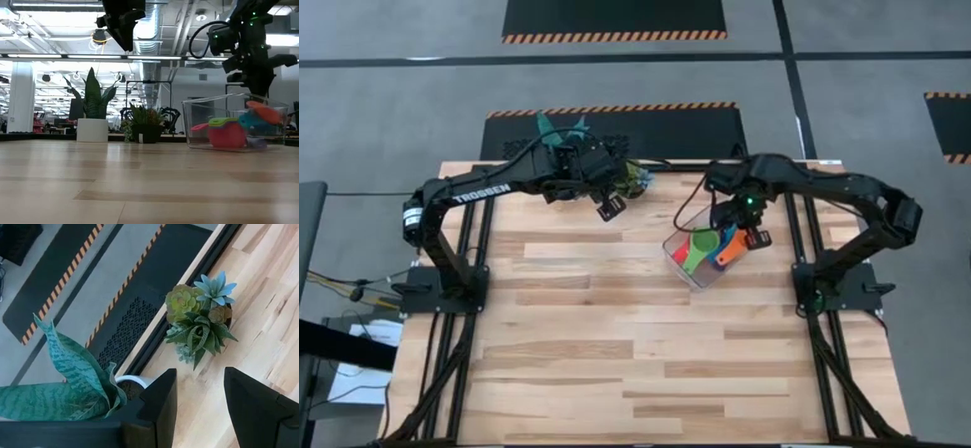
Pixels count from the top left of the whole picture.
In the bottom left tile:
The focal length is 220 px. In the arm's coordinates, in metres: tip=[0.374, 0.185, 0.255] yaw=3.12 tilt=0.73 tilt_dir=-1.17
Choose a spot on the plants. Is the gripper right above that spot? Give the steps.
Plants: at (199, 317)
Where the gripper would land: (244, 399)
Error right in the picture ≈ -0.039 m
Error up in the picture ≈ 0.099 m
Picture right, in the arm's axes = (cos(yaw), sin(yaw)) = (cos(3.12), sin(3.12)) = (-1.000, 0.022)
Picture up, in the arm's axes = (-sin(yaw), cos(yaw)) = (-0.022, -1.000)
Move = error right × picture right + error up × picture up = -0.039 × (-1.000, 0.022) + 0.099 × (-0.022, -1.000) = (0.037, -0.100) m
Goal = tip + move = (0.374, 0.185) + (0.037, -0.100) = (0.411, 0.085) m
Distance to move = √(0.037² + (-0.100)²) = 0.107 m
Lined up (within 0.02 m)? 0.107 ≥ 0.02, so no
